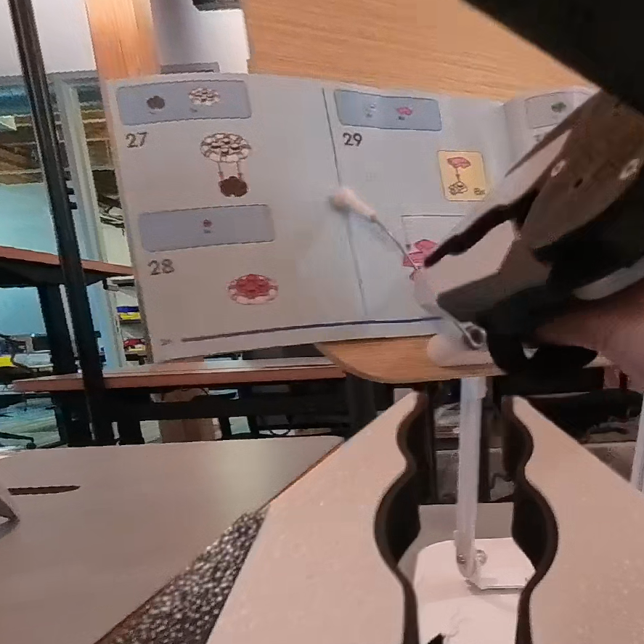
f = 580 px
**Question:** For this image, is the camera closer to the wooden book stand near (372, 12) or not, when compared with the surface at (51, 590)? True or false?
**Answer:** false

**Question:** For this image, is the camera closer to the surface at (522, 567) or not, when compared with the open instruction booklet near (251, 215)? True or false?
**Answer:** false

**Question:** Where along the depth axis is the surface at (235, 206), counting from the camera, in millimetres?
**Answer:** That's 296 millimetres.

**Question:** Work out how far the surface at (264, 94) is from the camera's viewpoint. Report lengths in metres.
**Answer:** That's 0.313 metres.

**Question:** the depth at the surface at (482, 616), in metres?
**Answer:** 0.302 metres from the camera.

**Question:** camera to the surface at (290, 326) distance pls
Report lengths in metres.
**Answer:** 0.281 metres or so.

